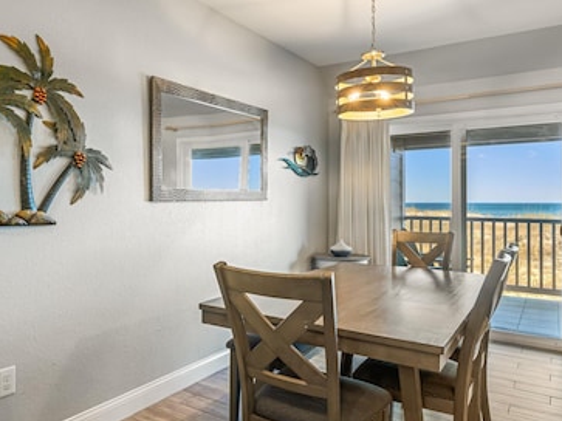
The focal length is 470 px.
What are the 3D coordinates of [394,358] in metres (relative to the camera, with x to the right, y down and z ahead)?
(0.35, 0.47, 1.54)

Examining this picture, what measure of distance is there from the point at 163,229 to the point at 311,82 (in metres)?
2.36

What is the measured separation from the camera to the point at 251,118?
11.5 ft

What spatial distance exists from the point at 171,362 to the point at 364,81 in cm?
193

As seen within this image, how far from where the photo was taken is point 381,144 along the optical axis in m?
4.32

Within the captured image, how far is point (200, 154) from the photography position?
3005 mm

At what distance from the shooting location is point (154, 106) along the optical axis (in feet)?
8.53

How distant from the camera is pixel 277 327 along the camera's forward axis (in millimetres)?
1547

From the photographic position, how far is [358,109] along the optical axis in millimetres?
2498

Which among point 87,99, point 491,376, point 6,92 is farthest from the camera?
point 491,376

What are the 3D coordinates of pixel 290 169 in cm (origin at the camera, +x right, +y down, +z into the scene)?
(6, -34, 401)

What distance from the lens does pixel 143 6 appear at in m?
2.57

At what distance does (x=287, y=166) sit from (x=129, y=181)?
5.64 feet

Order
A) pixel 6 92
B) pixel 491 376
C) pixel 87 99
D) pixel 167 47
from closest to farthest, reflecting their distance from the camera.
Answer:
pixel 6 92 < pixel 87 99 < pixel 167 47 < pixel 491 376

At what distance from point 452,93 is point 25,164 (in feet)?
11.1

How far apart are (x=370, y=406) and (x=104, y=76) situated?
6.33ft

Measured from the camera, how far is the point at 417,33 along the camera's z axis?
377 centimetres

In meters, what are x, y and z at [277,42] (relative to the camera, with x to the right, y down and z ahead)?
(-0.04, -1.35, 3.85)

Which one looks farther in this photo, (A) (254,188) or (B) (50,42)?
(A) (254,188)

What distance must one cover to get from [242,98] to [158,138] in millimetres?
990

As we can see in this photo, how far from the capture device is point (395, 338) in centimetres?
153

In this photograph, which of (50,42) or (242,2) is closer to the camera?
(50,42)

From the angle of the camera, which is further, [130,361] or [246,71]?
[246,71]
